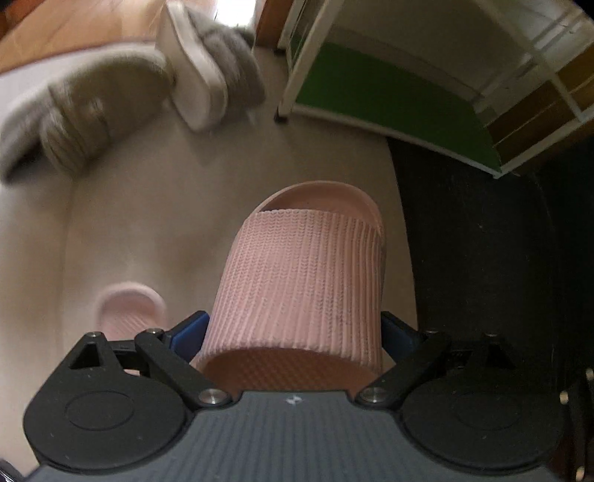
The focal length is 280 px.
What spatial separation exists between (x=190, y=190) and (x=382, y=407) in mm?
297

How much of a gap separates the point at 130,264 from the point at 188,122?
0.619ft

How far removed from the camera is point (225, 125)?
32.9 cm

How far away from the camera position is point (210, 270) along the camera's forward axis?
0.283 metres

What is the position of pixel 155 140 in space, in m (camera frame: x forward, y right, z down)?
(0.290, -0.181, -0.134)

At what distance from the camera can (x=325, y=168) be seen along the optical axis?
367mm

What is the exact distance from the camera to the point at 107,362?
0.066m

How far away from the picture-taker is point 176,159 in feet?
0.969

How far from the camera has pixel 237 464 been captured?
1.55 inches

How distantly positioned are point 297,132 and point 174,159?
0.171m

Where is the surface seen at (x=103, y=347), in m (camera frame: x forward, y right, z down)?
(0.073, -0.069, 0.034)

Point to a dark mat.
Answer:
(483, 260)

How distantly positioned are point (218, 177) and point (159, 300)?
0.156 m

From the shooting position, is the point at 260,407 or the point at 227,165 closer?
the point at 260,407

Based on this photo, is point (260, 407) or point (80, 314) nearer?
point (260, 407)

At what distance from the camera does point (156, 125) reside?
295mm

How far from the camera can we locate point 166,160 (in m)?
0.291

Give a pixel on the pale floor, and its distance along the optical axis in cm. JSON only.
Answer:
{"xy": [149, 208], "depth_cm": 27.2}
